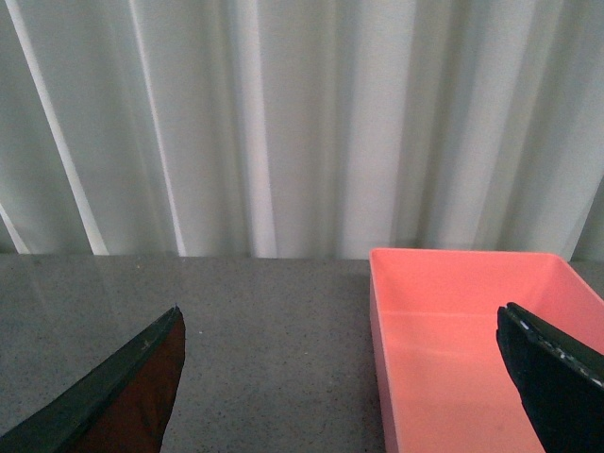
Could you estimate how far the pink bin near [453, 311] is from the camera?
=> 21.0 inches
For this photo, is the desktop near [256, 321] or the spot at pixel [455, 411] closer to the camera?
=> the spot at pixel [455, 411]
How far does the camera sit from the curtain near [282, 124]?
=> 22.1 inches
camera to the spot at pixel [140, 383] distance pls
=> 3.0 inches
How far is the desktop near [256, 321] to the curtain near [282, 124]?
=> 11.5 inches
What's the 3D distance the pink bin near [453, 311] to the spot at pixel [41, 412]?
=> 21.4 inches
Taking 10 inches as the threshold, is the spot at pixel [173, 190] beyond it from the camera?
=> yes
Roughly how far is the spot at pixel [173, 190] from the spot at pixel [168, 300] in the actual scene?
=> 7.0 inches
